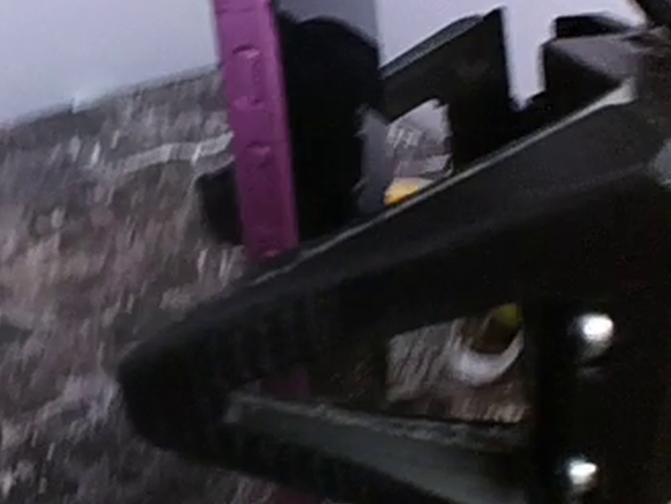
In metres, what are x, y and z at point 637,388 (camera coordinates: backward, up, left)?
(-0.080, -0.016, -0.038)

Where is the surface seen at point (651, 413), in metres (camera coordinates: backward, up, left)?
(-0.080, -0.019, -0.040)

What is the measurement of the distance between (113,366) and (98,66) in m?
0.433

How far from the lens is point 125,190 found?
595mm

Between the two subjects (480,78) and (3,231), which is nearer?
(480,78)

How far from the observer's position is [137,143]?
660 millimetres

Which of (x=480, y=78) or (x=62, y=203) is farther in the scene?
(x=62, y=203)

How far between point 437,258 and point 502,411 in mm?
425

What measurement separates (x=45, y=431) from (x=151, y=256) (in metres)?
0.184

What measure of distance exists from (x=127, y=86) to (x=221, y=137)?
0.175 meters

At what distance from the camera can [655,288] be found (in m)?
0.075

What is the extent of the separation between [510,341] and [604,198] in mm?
444

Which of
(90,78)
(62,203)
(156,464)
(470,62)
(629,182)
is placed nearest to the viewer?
(629,182)

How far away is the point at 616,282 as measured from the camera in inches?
3.04

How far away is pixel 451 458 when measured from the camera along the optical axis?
9.5 cm

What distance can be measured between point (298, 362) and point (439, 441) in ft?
0.080

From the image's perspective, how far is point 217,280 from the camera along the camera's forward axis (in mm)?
525

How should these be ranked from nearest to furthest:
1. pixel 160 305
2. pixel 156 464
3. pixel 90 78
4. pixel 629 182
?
1. pixel 629 182
2. pixel 156 464
3. pixel 160 305
4. pixel 90 78

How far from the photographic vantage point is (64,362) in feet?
1.398

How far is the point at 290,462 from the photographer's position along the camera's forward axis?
0.314ft

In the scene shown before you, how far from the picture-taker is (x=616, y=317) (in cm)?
7.9

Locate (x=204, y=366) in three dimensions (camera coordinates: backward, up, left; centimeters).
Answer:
(-9.2, -1.5, 1.7)
